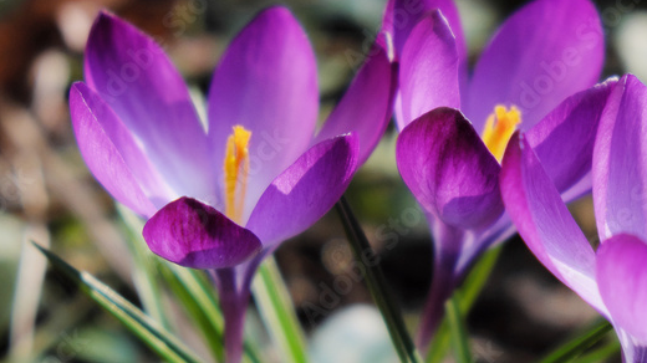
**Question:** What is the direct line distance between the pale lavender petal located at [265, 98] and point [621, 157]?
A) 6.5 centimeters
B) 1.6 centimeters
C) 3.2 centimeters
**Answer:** A) 6.5 centimeters

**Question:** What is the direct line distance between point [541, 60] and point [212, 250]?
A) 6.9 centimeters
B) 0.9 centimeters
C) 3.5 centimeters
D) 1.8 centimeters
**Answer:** A) 6.9 centimeters

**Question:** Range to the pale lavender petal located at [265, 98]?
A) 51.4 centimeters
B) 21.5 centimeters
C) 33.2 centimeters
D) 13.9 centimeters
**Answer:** B) 21.5 centimeters

